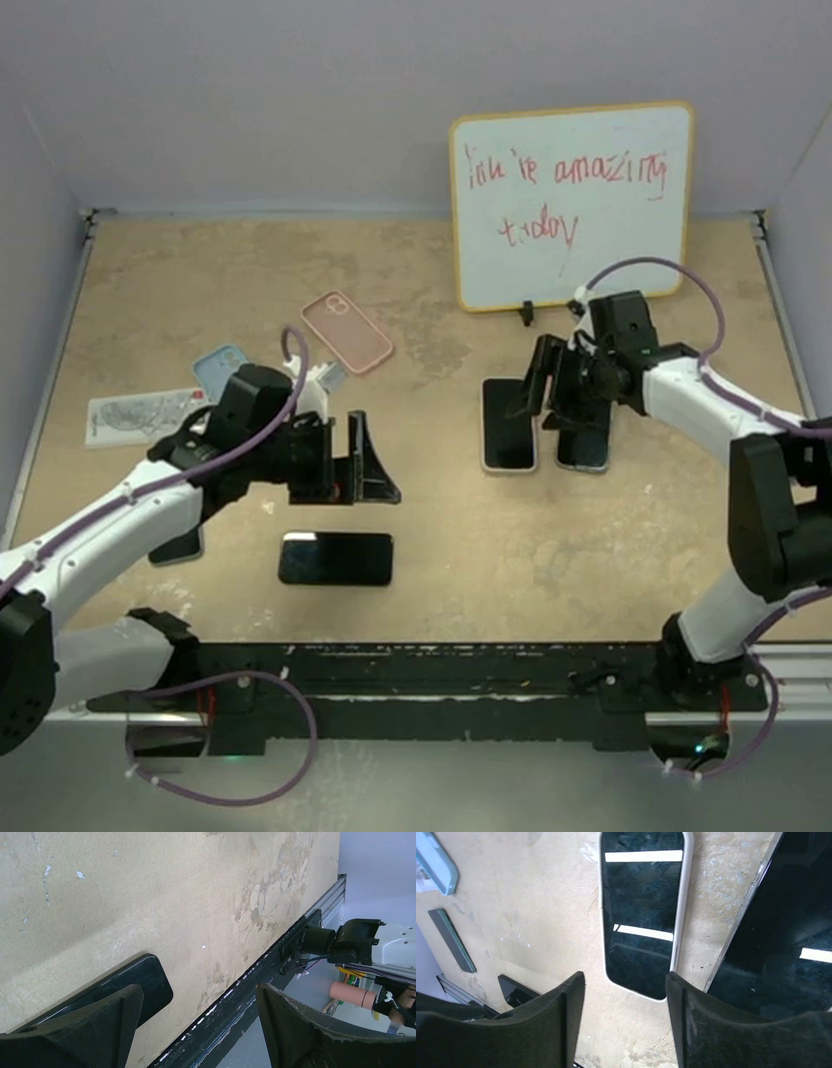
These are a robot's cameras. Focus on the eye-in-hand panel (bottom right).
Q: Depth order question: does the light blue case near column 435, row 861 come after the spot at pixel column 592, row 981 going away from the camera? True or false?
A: True
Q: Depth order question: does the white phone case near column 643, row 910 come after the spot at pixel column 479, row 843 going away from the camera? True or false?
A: False
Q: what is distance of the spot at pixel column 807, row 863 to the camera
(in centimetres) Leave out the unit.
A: 11
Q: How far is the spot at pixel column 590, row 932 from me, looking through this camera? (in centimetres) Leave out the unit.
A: 23
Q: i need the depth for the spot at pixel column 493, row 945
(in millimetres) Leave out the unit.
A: 369
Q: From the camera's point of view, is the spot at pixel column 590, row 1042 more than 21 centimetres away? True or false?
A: True
